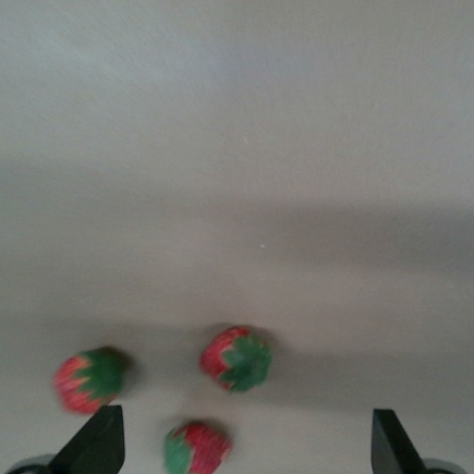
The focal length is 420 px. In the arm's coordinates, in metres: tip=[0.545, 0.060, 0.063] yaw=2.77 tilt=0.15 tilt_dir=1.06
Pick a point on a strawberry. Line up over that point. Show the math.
Strawberry: at (237, 359)
Spot straight below the gripper: (258, 363)
Error right in the image ≈ -0.010 m
Error up in the image ≈ 0.004 m
Image right, in the arm's axes = (cos(yaw), sin(yaw)) = (cos(2.77), sin(2.77)) = (-0.932, 0.363)
Image up, in the arm's axes = (-sin(yaw), cos(yaw)) = (-0.363, -0.932)
Move = error right × image right + error up × image up = -0.010 × (-0.932, 0.363) + 0.004 × (-0.363, -0.932) = (0.008, -0.007) m
Goal = tip + move = (0.545, 0.060) + (0.008, -0.007) = (0.553, 0.053) m
Length of the move = √(0.008² + (-0.007)²) = 0.011 m
Lined up before the move (within 0.02 m)? 0.011 < 0.02, so yes
